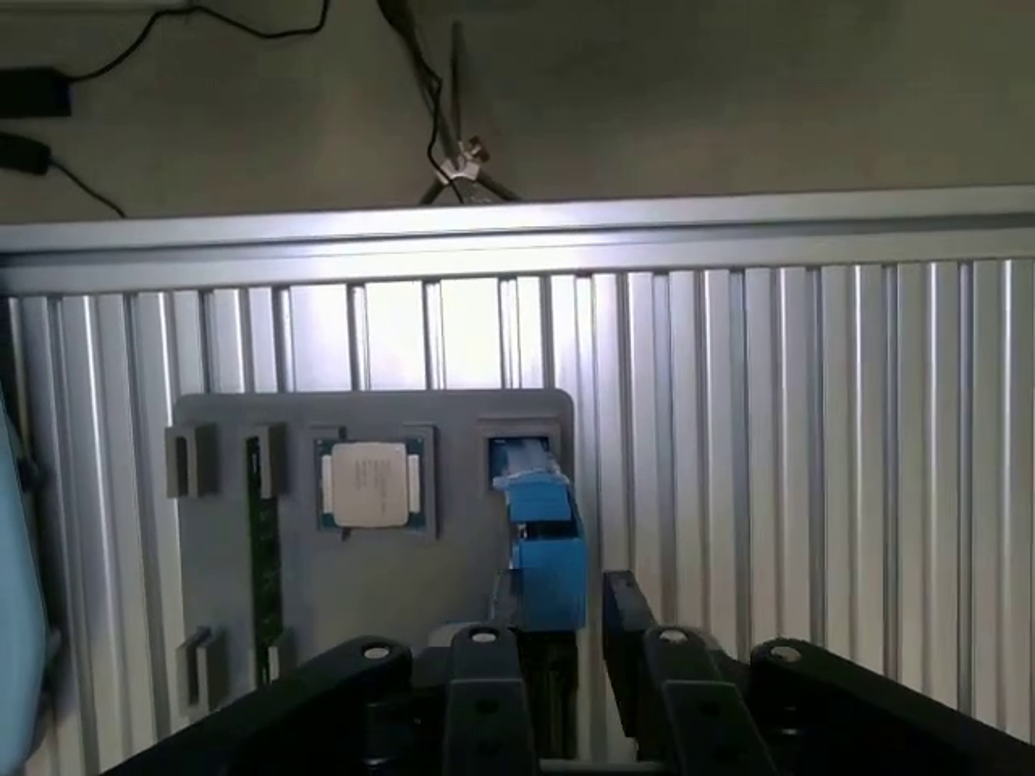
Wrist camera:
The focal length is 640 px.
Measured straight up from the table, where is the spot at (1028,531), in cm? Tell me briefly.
The spot at (1028,531) is 0.0 centimetres above the table.

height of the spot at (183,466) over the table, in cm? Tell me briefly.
The spot at (183,466) is 2.7 centimetres above the table.

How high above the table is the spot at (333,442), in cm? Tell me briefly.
The spot at (333,442) is 1.6 centimetres above the table.

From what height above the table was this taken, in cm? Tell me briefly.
The camera is 33.2 centimetres above the table.

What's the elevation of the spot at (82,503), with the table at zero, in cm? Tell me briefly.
Relative to the table, the height of the spot at (82,503) is 0.0 centimetres.

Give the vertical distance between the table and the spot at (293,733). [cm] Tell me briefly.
Relative to the table, the height of the spot at (293,733) is 25.0 centimetres.

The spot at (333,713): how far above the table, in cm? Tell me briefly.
Relative to the table, the height of the spot at (333,713) is 24.4 centimetres.

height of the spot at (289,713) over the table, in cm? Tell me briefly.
Relative to the table, the height of the spot at (289,713) is 25.0 centimetres.

